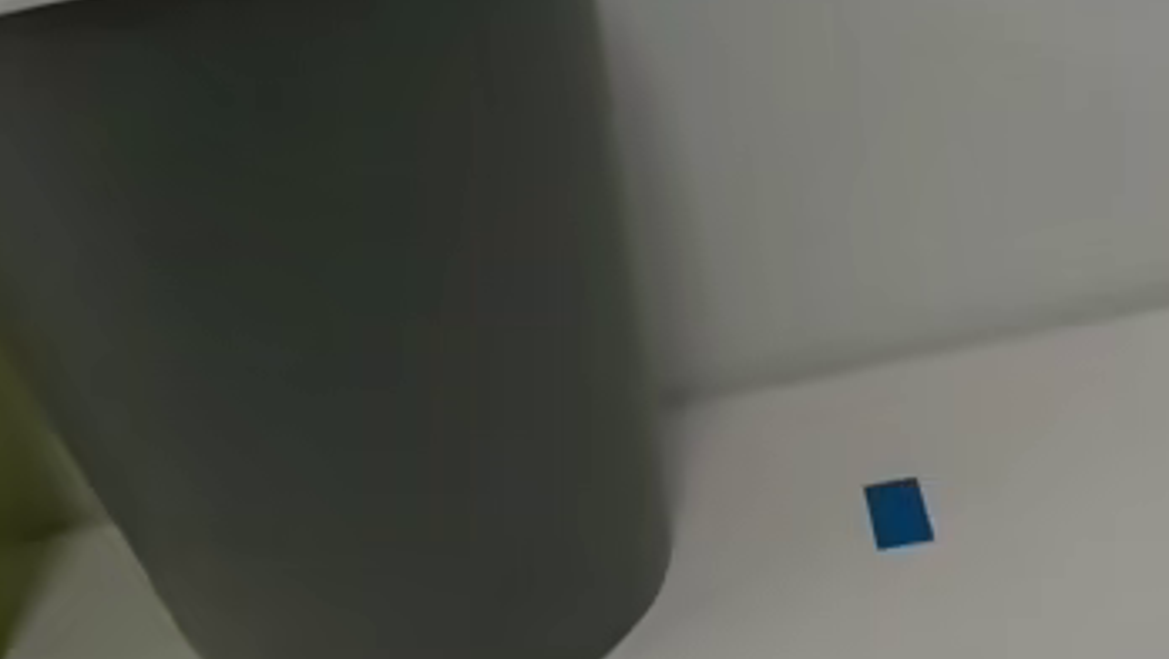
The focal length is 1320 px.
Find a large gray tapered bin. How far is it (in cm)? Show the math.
Location: (340, 327)
Edges: (11, 355), (633, 262)
Size in pixels = √((633 − 11)² + (355 − 262)²) = 629 px
Real size ≈ 16.5 cm
Depth = focal length × real size ÷ size in pixels = 1320 × 16.5 ÷ 629 = 34.6 cm
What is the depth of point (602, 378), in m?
0.38
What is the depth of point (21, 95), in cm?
27.4
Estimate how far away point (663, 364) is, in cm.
53.7
